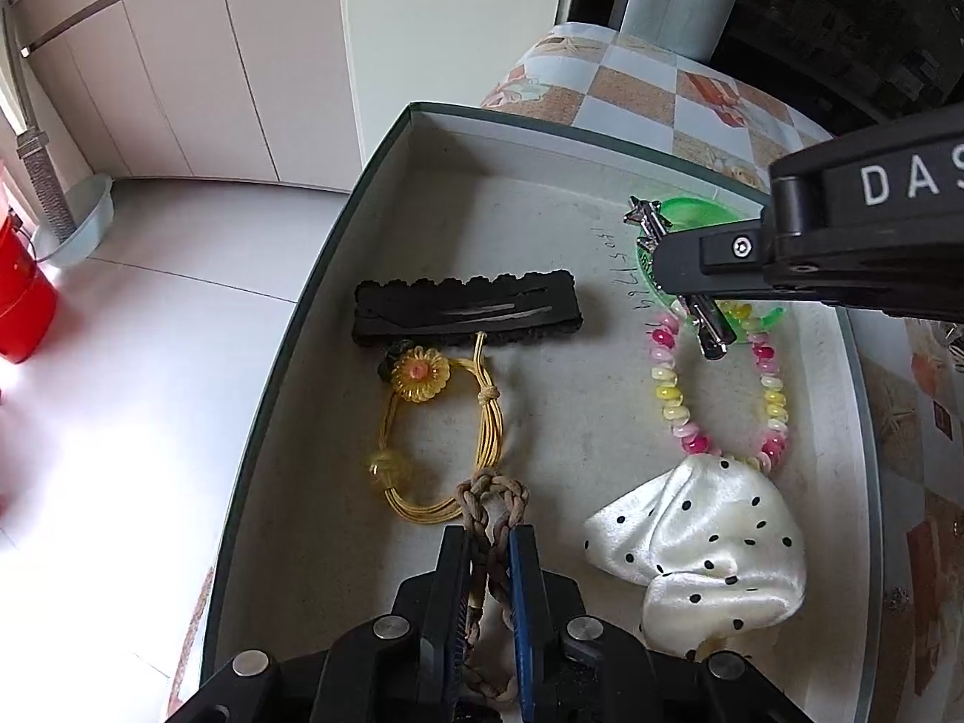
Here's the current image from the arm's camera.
Operator: Estimate how far from the lens the flower is. Reply in plain English.
Robot: The distance between the lens and the flower is 0.14 metres.
Operator: how wide the flower is? Reply in plain English.
Robot: For the flower, the width is 0.02 metres.
